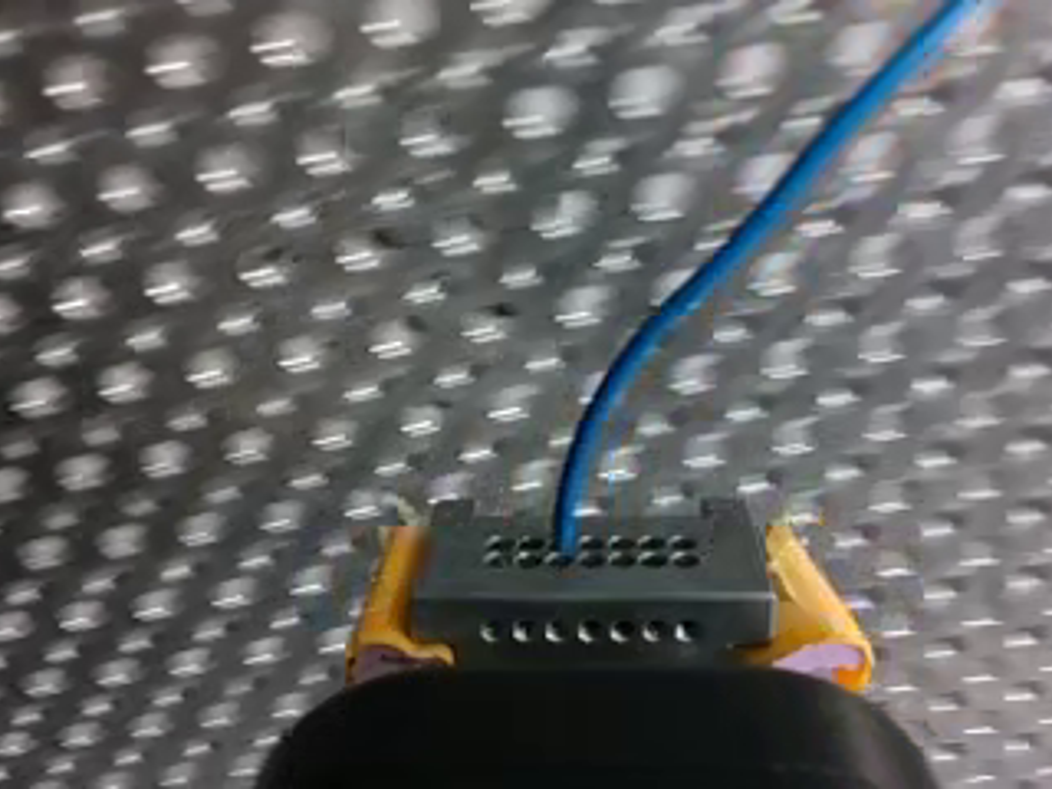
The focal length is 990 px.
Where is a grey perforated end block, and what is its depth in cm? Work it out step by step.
Position in the image: (659, 599)
Endpoints: (415, 586), (767, 581)
Apparent size = √((767 - 415)² + (586 - 581)²) = 352 px
Physical size ≈ 3.9 cm
Distance from the camera = focal length × physical size / apparent size = 990 × 3.9 / 352 = 11.0 cm
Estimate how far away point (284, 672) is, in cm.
25.8
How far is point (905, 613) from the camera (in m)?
0.248
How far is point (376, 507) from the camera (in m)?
0.231
